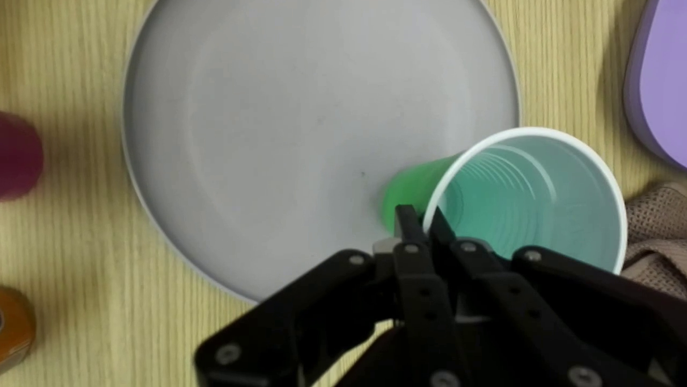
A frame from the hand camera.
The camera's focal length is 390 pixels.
[request] Check which of the spot at (225, 191) and the green cup at (528, 187) is farther from the camera.
[reply] the spot at (225, 191)
[request] I'm wondering how far the green cup at (528, 187) is from the spot at (378, 229). Give it in cm.
[reply] around 11.2 cm
[request] The spot at (454, 327) is how far from the camera, in cm?
[reply] around 8.8 cm
[request] How far is the spot at (1, 271) to the spot at (225, 191), in cm?
[reply] around 15.0 cm
[request] I'd like the distance from the camera to the spot at (541, 169). Give it in cm.
[reply] around 17.9 cm
